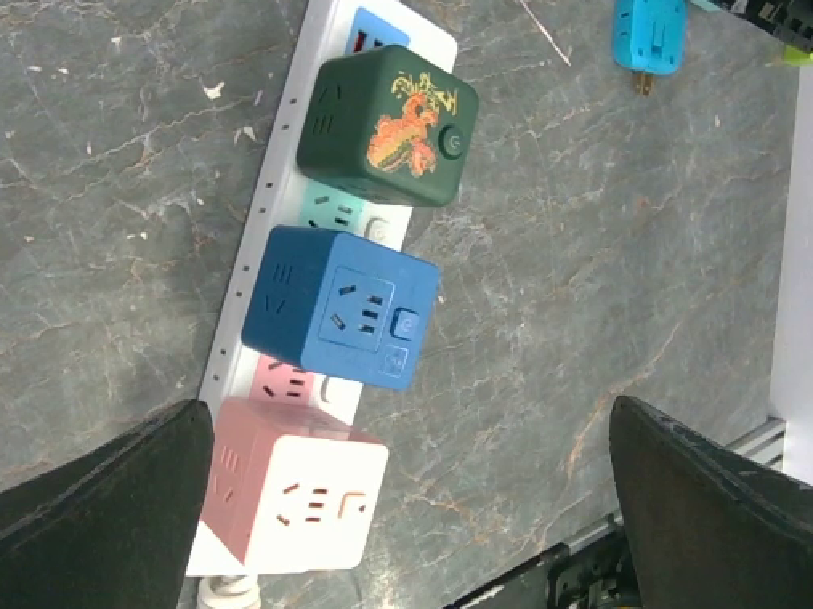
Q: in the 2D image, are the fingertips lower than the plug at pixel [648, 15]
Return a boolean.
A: True.
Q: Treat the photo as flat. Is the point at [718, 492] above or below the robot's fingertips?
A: In the photo, the point at [718, 492] is below the robot's fingertips.
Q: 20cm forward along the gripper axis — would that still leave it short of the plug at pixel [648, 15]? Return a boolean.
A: True
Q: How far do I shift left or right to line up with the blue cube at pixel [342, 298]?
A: Close to 2.8cm to the left.
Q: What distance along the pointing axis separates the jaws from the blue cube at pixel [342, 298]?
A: 11.0cm along the approach axis.
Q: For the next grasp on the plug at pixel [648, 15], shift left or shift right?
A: Looks like right.
